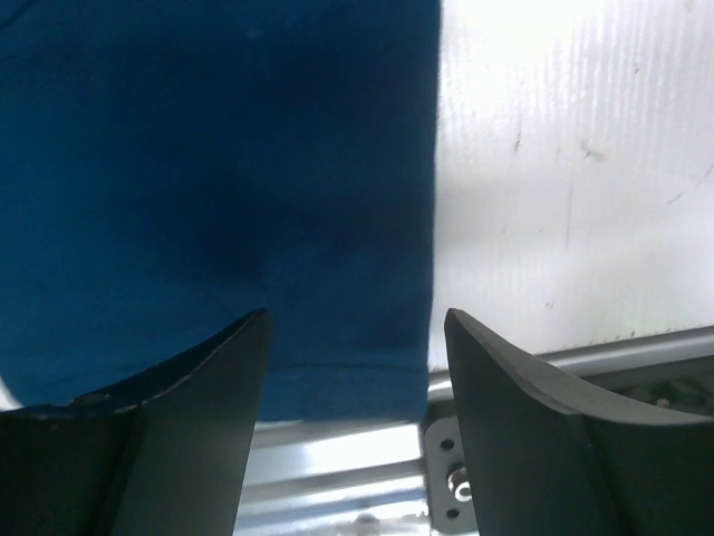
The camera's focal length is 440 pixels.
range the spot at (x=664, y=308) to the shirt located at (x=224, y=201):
18.4 centimetres.
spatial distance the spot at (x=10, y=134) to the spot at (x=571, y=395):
17.6 centimetres.
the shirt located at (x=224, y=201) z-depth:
15.2 centimetres.
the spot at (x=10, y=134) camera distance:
13.9 centimetres.
